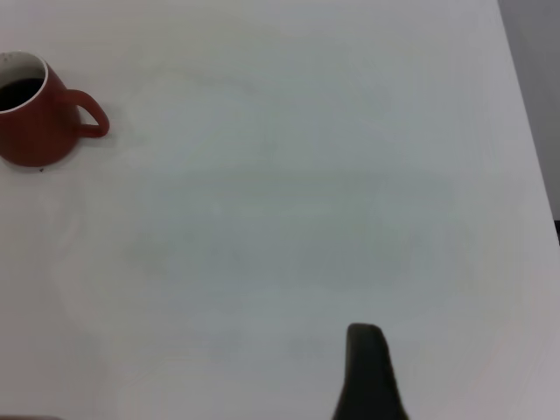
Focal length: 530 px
Prompt: What's the camera's distance to point <261, 264> (centimetres)?
Response: Around 51.0 cm

Prompt: is point <546, 341> nearer to camera compared to point <439, 17>
True or false?
Response: True

Prompt: Depth check: is point <540, 52> in front of point <266, 199> from the camera's point of view? True or false?
Response: False

Prompt: Can you tell how far point <528, 212> is from the camera (centimetres)?
Response: Around 54.4 cm

Prompt: What's the camera's distance to point <400, 268> (centimetres)?
Response: Around 51.1 cm

